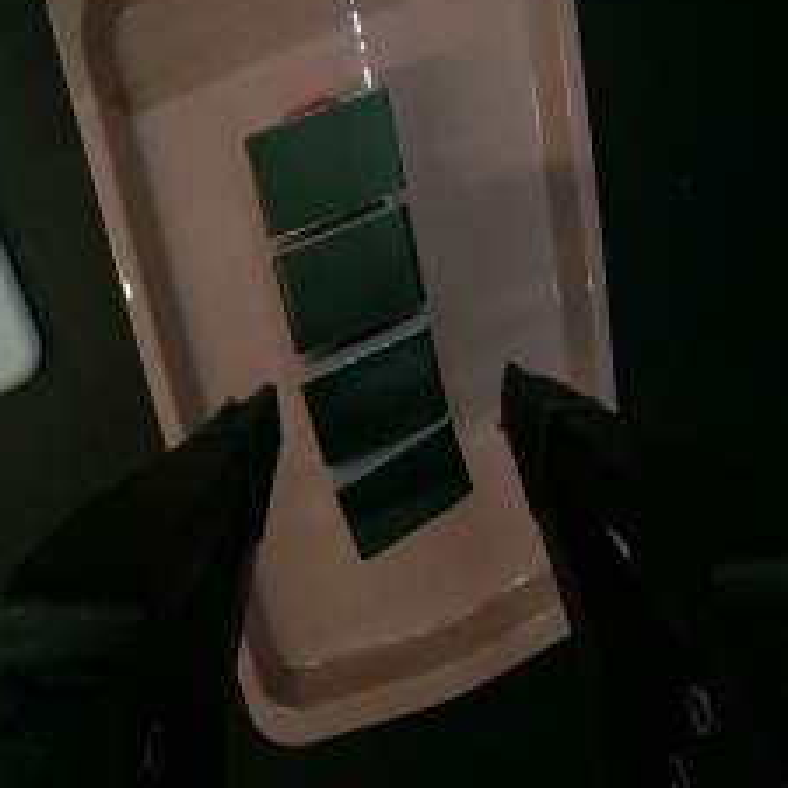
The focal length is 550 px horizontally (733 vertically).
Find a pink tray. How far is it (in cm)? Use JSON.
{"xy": [159, 138], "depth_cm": 17.3}
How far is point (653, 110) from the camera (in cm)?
19.6
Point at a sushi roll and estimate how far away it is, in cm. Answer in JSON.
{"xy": [362, 313], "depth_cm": 15.4}
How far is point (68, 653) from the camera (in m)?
0.07
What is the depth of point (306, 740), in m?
0.20
